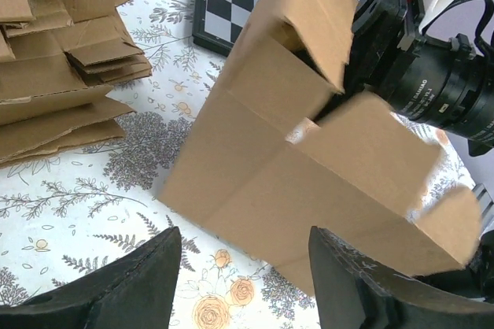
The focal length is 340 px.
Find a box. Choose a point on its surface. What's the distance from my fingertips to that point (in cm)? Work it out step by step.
Where the fingertips would meet: at (246, 235), depth ≈ 14.9 cm
Box: at (259, 186), depth ≈ 24.5 cm
Forward = object depth − fingertip depth = 24.5 − 14.9 = 9.6 cm
Right of the fingertips ≈ 0.9 cm
Down from the fingertips ≈ -2.3 cm
Straight-line distance = √(forward² + right² + down²) = √(9.6² + 0.9² + (-2.3)²) = 9.9 cm
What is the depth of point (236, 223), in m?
0.30
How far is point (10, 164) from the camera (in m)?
0.25
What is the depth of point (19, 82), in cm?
27.8
